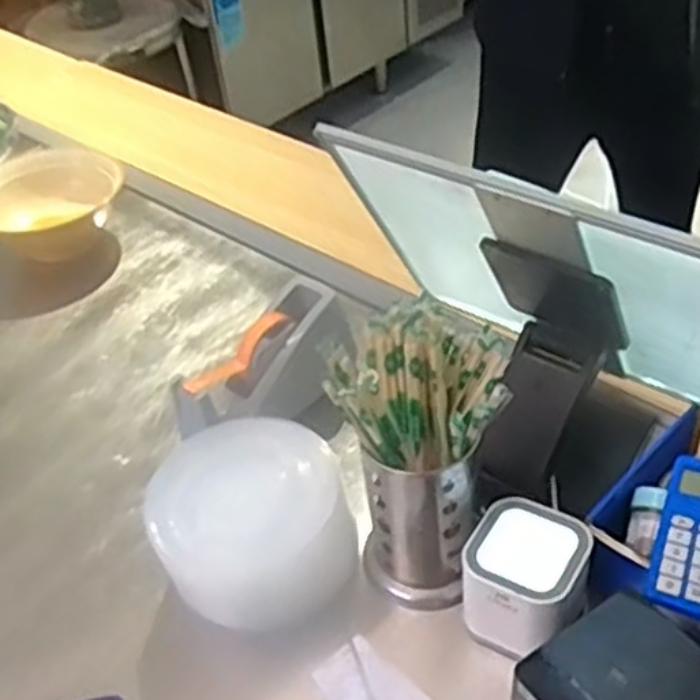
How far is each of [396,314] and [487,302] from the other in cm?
29.7

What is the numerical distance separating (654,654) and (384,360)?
29.5cm

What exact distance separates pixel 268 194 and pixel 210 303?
0.46 meters

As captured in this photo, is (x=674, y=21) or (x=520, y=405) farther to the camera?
(x=674, y=21)

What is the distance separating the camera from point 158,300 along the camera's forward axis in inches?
44.95

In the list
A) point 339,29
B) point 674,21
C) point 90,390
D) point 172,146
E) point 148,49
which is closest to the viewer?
point 90,390

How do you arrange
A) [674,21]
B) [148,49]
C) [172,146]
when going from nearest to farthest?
[674,21] → [172,146] → [148,49]

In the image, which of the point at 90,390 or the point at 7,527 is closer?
the point at 7,527

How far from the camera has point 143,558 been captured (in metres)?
0.84

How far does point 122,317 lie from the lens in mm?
1120

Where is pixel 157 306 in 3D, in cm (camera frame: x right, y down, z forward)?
(-23.8, -5.3, 113.3)

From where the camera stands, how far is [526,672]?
0.61 metres

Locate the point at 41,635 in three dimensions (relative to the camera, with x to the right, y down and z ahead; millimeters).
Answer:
(-276, 255, 799)

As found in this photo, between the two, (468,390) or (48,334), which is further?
(48,334)

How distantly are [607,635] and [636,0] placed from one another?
105.9 cm

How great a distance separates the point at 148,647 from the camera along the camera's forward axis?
29.84 inches

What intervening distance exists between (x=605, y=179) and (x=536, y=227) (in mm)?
1098

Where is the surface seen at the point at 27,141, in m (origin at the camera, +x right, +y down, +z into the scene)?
(-0.475, -0.306, 1.380)

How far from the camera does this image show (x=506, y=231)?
0.72m

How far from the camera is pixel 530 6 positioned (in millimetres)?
1440

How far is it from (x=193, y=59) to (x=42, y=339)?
141.8 centimetres

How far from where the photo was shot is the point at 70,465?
0.94 meters

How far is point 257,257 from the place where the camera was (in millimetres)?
1193
